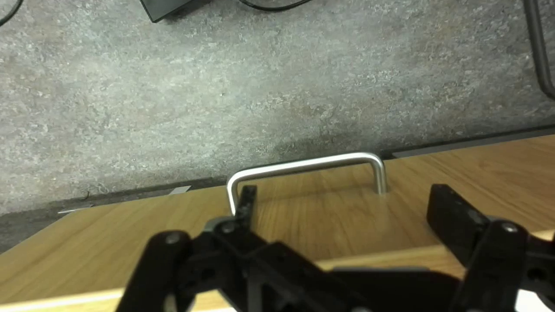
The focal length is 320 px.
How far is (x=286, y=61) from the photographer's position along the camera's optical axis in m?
0.933

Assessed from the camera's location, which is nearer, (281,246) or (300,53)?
(281,246)

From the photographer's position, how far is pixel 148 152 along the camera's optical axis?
1.042 meters

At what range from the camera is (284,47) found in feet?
3.032

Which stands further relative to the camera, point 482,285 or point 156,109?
point 156,109

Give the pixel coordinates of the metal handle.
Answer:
(306,165)

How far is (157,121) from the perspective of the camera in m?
1.012

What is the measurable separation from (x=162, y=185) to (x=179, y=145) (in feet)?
0.503

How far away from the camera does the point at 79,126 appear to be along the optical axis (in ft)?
3.398

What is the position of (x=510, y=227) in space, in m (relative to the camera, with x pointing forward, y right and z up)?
(0.114, 0.083, -0.025)

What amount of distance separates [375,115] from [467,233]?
868mm

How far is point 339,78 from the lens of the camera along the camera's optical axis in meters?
0.934

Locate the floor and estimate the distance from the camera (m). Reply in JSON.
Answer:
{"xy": [194, 91], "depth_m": 0.978}

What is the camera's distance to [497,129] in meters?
0.927

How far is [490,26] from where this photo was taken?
870 mm

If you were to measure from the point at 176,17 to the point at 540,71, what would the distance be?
103.4cm

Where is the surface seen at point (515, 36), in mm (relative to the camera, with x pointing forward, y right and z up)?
(871, 648, 330)

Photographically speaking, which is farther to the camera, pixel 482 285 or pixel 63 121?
pixel 63 121

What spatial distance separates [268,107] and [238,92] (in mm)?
103
